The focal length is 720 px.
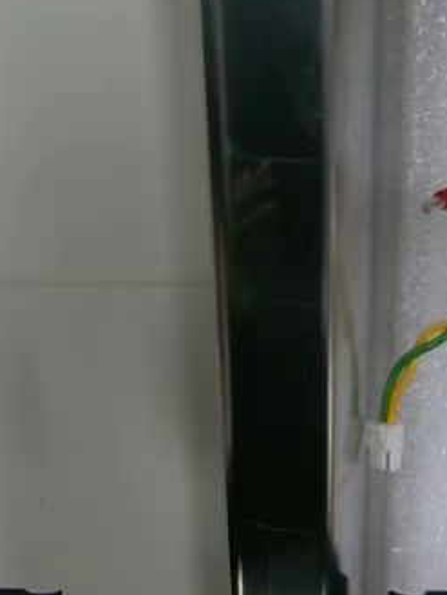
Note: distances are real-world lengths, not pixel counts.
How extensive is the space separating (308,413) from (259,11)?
0.139ft

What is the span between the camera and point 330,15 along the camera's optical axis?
0.065 metres

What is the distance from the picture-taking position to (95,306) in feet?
0.348

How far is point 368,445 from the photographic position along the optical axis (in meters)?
0.103

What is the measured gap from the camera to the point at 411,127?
0.292 ft

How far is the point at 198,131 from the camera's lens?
3.71 inches

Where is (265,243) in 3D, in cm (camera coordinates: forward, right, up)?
(7.4, 0.4, 0.6)

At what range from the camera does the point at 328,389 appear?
0.078 metres

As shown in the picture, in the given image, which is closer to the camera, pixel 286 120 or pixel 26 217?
pixel 286 120

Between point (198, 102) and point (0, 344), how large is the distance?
0.048 m

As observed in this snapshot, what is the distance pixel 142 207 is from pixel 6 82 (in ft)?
0.080

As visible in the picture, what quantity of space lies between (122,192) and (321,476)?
46mm

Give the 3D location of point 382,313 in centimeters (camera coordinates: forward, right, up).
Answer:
(10.0, 2.2, -0.2)

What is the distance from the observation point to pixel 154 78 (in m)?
0.092

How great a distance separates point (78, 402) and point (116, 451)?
0.41 inches

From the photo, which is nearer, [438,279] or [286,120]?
[286,120]

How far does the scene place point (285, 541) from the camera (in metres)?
0.088

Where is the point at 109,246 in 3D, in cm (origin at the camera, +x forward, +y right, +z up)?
(10.2, -1.6, 0.7)

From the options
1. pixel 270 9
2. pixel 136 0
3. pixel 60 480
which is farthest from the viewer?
pixel 60 480

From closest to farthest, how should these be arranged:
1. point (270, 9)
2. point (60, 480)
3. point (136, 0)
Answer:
point (270, 9) → point (136, 0) → point (60, 480)

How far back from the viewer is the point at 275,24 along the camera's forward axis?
66 millimetres

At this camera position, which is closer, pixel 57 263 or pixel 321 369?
pixel 321 369
